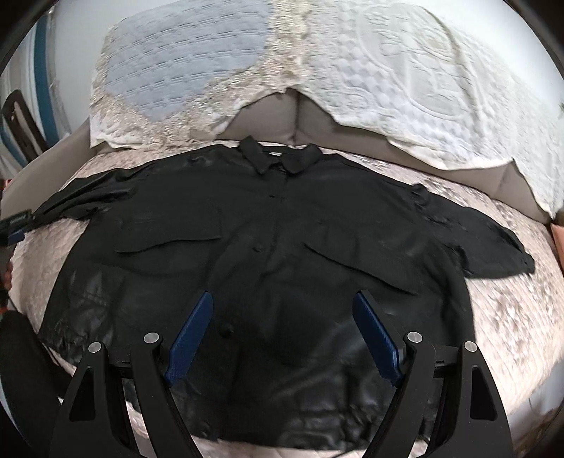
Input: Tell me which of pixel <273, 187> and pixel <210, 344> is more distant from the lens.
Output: Pixel <273, 187>.
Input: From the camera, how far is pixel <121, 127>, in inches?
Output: 19.6 inches.
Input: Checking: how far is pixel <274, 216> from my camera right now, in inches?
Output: 12.7 inches.
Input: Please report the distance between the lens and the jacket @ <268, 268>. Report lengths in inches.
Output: 9.8 inches.
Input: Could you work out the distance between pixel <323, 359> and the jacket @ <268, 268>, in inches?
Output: 4.8 inches.
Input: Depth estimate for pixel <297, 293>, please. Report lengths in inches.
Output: 8.7 inches.
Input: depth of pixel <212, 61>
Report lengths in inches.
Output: 15.1 inches.
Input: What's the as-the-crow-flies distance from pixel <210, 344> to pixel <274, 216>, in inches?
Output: 8.0 inches.
